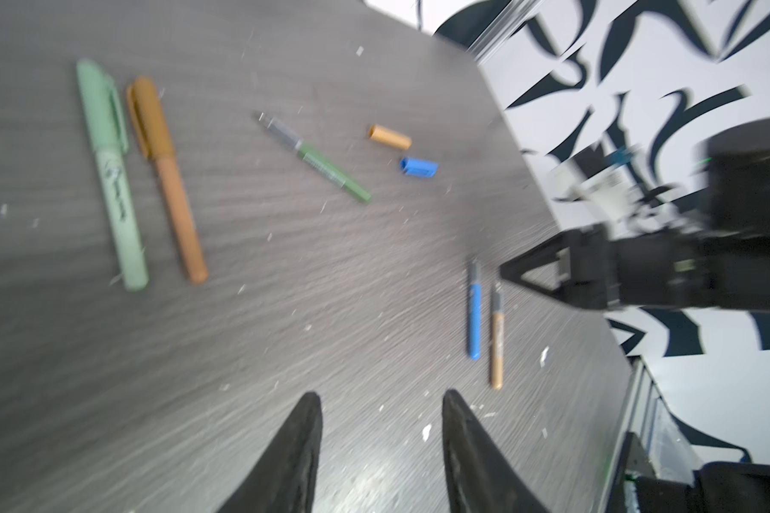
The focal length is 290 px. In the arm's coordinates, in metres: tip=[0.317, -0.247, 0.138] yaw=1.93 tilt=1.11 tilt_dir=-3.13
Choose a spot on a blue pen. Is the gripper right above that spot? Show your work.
Blue pen: at (475, 287)
Going straight down, the gripper lands at: (266, 419)
Gap right in the picture ≈ 0.215 m
Gap up in the picture ≈ 0.128 m
Picture right, in the arm's axes = (cos(yaw), sin(yaw)) = (cos(1.93), sin(1.93)) = (-0.352, 0.936)
Picture up, in the arm's axes = (-sin(yaw), cos(yaw)) = (-0.936, -0.352)
Move = gap right × picture right + gap up × picture up = 0.215 × (-0.352, 0.936) + 0.128 × (-0.936, -0.352) = (-0.195, 0.156) m
Target = tip + move = (0.317, -0.247) + (-0.195, 0.156) = (0.122, -0.091) m
Distance to move = √((-0.195)² + 0.156²) = 0.250 m
Lined up (within 0.02 m)? 0.250 ≥ 0.02, so no
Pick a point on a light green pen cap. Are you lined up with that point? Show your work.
Light green pen cap: at (98, 91)
Going straight down, the gripper lands at: (266, 419)
Gap right in the picture ≈ -0.141 m
Gap up in the picture ≈ 0.165 m
Picture right, in the arm's axes = (cos(yaw), sin(yaw)) = (cos(1.93), sin(1.93)) = (-0.352, 0.936)
Picture up, in the arm's axes = (-sin(yaw), cos(yaw)) = (-0.936, -0.352)
Move = gap right × picture right + gap up × picture up = -0.141 × (-0.352, 0.936) + 0.165 × (-0.936, -0.352) = (-0.105, -0.190) m
Target = tip + move = (0.317, -0.247) + (-0.105, -0.190) = (0.212, -0.437) m
Distance to move = √((-0.105)² + (-0.190)²) = 0.217 m
Lined up (within 0.02 m)? 0.217 ≥ 0.02, so no
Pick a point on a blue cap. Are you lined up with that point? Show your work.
Blue cap: at (417, 168)
Going straight down, the gripper lands at: (266, 419)
Gap right in the picture ≈ 0.130 m
Gap up in the picture ≈ 0.253 m
Picture right, in the arm's axes = (cos(yaw), sin(yaw)) = (cos(1.93), sin(1.93)) = (-0.352, 0.936)
Picture up, in the arm's axes = (-sin(yaw), cos(yaw)) = (-0.936, -0.352)
Move = gap right × picture right + gap up × picture up = 0.130 × (-0.352, 0.936) + 0.253 × (-0.936, -0.352) = (-0.283, 0.033) m
Target = tip + move = (0.317, -0.247) + (-0.283, 0.033) = (0.034, -0.214) m
Distance to move = √((-0.283)² + 0.033²) = 0.285 m
Lined up (within 0.02 m)? 0.285 ≥ 0.02, so no
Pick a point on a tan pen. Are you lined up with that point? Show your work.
Tan pen: at (141, 93)
Going straight down, the gripper lands at: (266, 419)
Gap right in the picture ≈ -0.124 m
Gap up in the picture ≈ 0.177 m
Picture right, in the arm's axes = (cos(yaw), sin(yaw)) = (cos(1.93), sin(1.93)) = (-0.352, 0.936)
Picture up, in the arm's axes = (-sin(yaw), cos(yaw)) = (-0.936, -0.352)
Move = gap right × picture right + gap up × picture up = -0.124 × (-0.352, 0.936) + 0.177 × (-0.936, -0.352) = (-0.122, -0.178) m
Target = tip + move = (0.317, -0.247) + (-0.122, -0.178) = (0.195, -0.425) m
Distance to move = √((-0.122)² + (-0.178)²) = 0.216 m
Lined up (within 0.02 m)? 0.216 ≥ 0.02, so no
